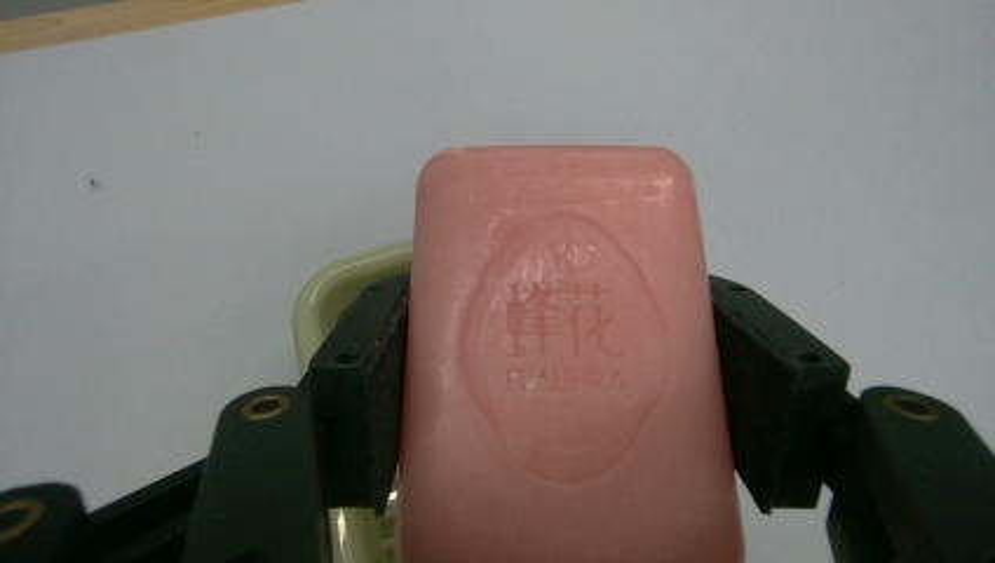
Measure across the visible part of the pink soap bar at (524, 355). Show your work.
True size: about 4.9 cm
Edges: (409, 355), (716, 355)
Size in pixels = 716 - 409 = 307 px
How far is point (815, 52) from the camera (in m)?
0.277
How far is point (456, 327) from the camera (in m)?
0.079
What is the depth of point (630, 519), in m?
0.071
